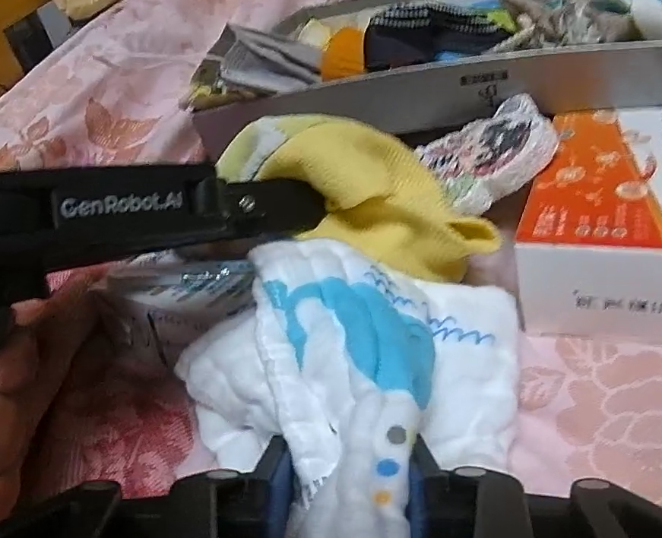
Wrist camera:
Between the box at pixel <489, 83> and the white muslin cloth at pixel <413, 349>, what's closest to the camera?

the white muslin cloth

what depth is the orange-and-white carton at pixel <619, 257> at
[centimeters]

about 17.5 cm

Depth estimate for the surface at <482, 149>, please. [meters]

about 0.246 m

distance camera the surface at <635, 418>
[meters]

about 0.169 m

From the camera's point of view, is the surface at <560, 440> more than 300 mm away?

nope

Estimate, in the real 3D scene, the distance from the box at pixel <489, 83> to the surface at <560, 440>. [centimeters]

about 17.4 cm

